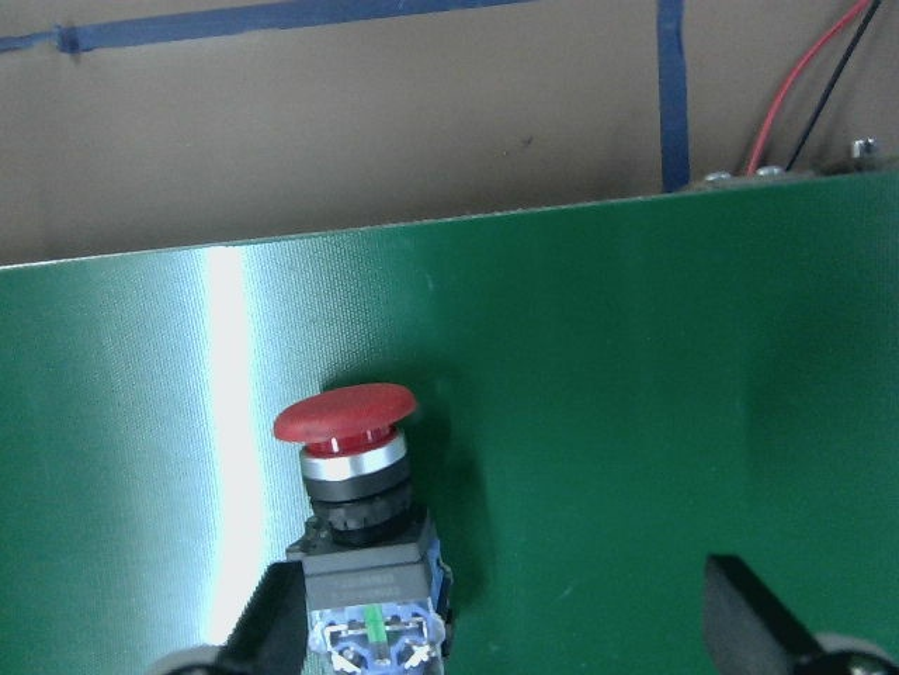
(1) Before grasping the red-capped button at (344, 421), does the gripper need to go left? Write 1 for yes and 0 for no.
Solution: 1
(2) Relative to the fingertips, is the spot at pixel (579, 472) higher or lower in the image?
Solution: In the image, the spot at pixel (579, 472) appears higher than the fingertips.
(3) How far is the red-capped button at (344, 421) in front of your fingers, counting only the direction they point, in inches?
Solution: Estimated 0.7 inches.
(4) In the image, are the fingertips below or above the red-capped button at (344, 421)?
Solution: The fingertips appear below the red-capped button at (344, 421) in the image.
